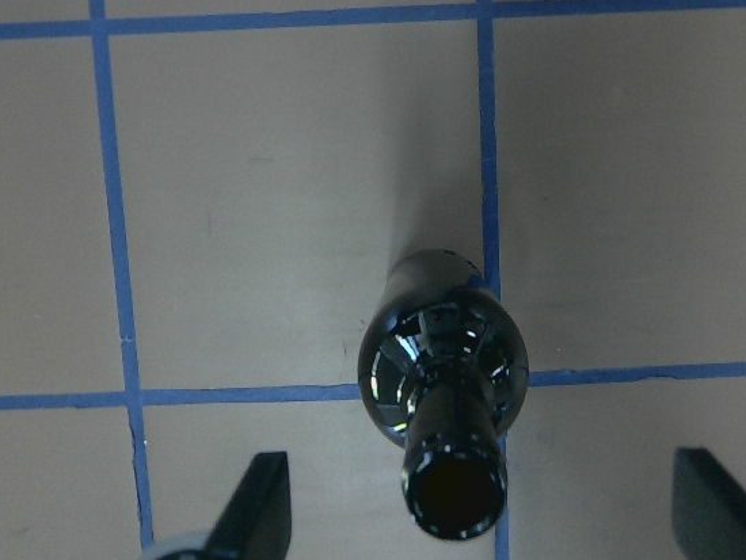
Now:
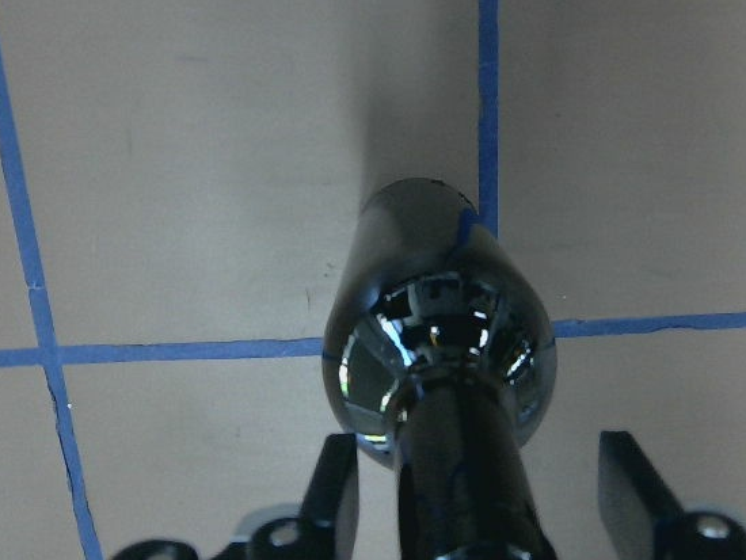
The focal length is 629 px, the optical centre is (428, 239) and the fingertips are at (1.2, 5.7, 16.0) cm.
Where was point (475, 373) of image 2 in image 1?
[467, 365]
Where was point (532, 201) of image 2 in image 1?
[528, 268]
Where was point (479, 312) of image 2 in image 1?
[471, 331]
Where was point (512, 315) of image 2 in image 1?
[495, 336]
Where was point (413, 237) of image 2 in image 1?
[424, 281]
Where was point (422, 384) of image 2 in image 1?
[424, 369]
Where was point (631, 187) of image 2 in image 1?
[609, 256]
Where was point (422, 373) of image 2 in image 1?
[424, 363]
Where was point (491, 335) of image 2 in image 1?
[479, 347]
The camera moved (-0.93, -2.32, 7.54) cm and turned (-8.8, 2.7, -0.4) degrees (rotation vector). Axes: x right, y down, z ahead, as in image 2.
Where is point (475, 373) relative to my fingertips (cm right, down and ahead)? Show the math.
In image 1: (467, 365)
Lens distortion: small
Without the rotation = (467, 365) rotated by (8.8, -2.7, 0.4) degrees = (436, 267)
Shift in y = 267 - 373 = -106 px
Pixels from centre = 267 - 239 = 28 px
Depth = (focal length * move down - pixels from centre * move ahead) / shift = (629 * (-2.32) - 28 * 7.54) / (-106) = (-1459.28 - 211.12) / (-106) = -1670.4 / (-106) = 15.8 cm
Right of the camera = (x - centre x) * depth / focal length = (475 - 428) * 15.8 / 629 = 1.2 cm
Down from the camera = (y - centre y) * depth / focal length = (373 - 239) * 15.8 / 629 = 3.4 cm
Offset = (right, down, depth) - fingertips = (1.2, 3.4, 15.8) - (1.2, 5.7, 16.0) = (0.0, -2.3, -0.2) cm
Would the fingertips close on that exact spot? no
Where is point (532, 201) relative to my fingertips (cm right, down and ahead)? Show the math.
In image 1: (528, 268)
Lens distortion: small
Without the rotation = (528, 268) rotated by (8.8, -2.7, 0.4) degrees = (498, 172)
Shift in x = 498 - 532 = -34 px
Pixels from centre = 498 - 428 = 70 px
Depth = (focal length * move right - pixels from centre * move ahead) / shift = (629 * (-0.93) - 70 * 7.54) / (-34) = (-584.97 - 527.8) / (-34) = -1112.77 / (-34) = 32.7 cm
Right of the camera = (x - centre x) * depth / focal length = (532 - 428) * 32.7 / 629 = 5.4 cm
Down from the camera = (y - centre y) * depth / focal length = (201 - 239) * 32.7 / 629 = -2.0 cm
Offset = (right, down, depth) - fingertips = (5.4, -2.0, 32.7) - (1.2, 5.7, 16.0) = (4.2, -7.7, 16.7) cm
Would the fingertips close on that exact spot? no
